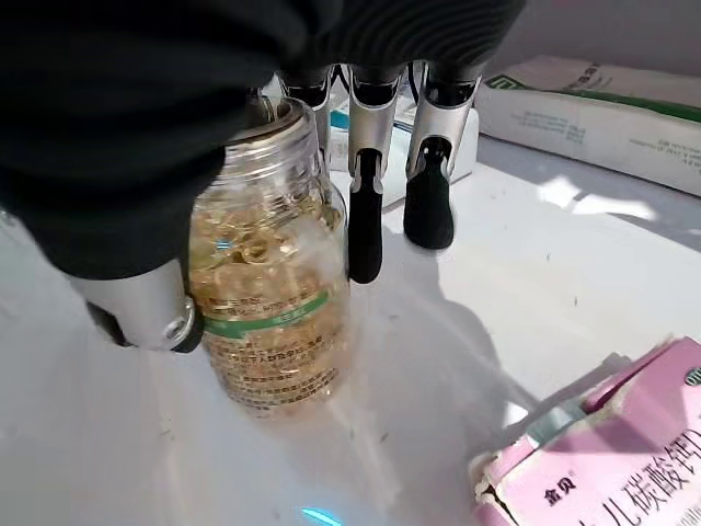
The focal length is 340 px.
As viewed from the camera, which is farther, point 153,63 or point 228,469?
point 228,469

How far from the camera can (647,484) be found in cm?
7.2

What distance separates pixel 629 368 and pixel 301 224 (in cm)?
9.7

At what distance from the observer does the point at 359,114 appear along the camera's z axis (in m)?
0.111

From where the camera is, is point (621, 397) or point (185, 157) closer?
point (185, 157)

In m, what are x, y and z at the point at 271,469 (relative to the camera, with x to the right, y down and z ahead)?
(-0.026, 0.071, 0.117)

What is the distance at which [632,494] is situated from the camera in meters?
0.071

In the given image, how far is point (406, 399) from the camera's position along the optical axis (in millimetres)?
124

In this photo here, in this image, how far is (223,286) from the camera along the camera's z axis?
7.9 cm

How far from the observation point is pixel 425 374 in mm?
129

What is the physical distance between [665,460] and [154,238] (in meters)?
0.113

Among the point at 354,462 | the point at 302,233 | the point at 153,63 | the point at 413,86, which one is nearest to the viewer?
the point at 153,63

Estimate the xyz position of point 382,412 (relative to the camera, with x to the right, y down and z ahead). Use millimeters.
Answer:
(13, 54, 122)

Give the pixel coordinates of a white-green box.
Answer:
[602,104]

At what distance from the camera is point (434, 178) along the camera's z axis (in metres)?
0.111

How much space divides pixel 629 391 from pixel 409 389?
65 millimetres

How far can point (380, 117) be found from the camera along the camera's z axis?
0.111 m

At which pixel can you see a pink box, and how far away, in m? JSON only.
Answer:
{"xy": [613, 439], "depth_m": 0.079}

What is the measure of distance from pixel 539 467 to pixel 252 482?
0.090m
